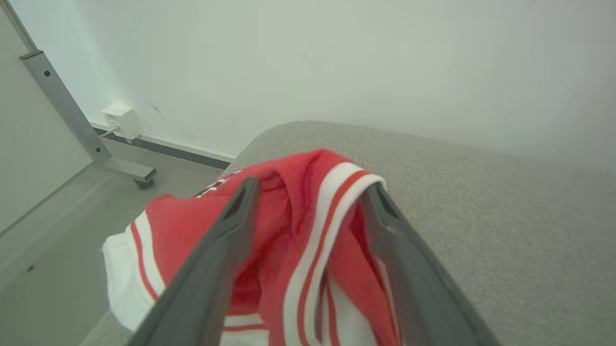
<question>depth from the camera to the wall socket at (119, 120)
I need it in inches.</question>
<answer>27.4 inches.</answer>
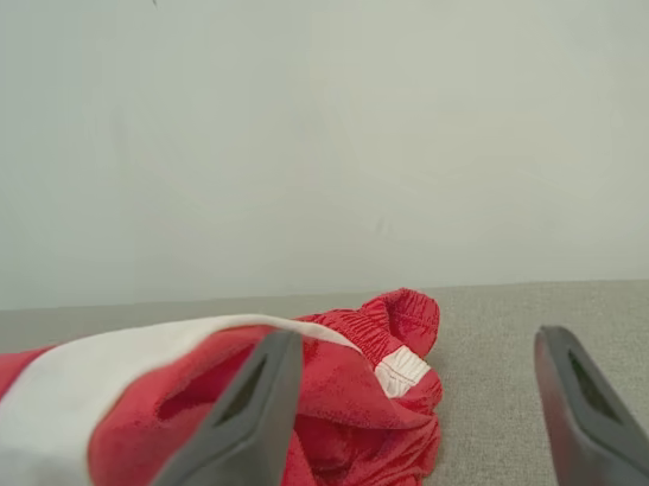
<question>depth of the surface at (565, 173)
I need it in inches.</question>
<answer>22.1 inches.</answer>
